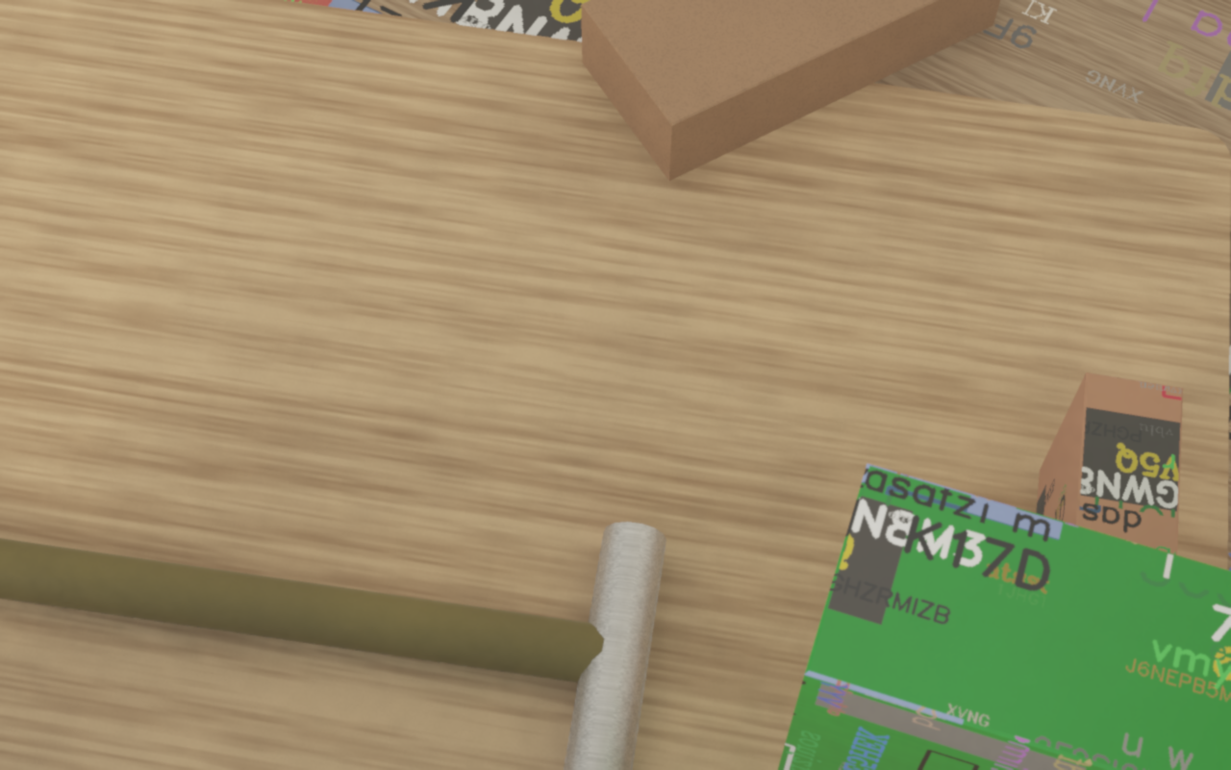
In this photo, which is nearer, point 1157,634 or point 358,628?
point 1157,634

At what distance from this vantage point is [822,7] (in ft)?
2.801

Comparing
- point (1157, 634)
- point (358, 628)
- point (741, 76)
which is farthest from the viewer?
point (741, 76)

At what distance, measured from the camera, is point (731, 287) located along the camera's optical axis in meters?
0.829

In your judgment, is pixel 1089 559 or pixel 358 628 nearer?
pixel 1089 559

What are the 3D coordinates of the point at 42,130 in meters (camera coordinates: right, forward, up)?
(-0.282, 0.872, 0.125)

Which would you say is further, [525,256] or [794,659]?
[525,256]

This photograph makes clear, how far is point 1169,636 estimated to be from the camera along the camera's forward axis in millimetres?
415

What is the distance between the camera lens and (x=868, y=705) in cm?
41.4

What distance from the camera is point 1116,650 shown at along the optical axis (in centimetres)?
41.3

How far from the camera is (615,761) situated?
693 millimetres

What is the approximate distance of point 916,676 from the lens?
1.344 feet

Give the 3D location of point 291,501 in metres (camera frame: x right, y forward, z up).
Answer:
(-0.141, 0.774, -0.051)

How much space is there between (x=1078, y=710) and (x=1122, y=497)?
0.288m

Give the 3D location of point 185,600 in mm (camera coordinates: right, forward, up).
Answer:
(-176, 726, -88)

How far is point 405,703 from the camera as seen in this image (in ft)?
2.394

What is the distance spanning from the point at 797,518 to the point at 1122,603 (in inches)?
13.97

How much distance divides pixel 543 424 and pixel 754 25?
0.725ft

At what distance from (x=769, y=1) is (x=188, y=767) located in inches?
17.43

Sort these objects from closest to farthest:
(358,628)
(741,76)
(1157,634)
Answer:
(1157,634), (358,628), (741,76)

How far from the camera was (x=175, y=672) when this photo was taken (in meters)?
0.736

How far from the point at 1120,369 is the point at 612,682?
28.3cm

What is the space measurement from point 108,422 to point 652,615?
0.861ft
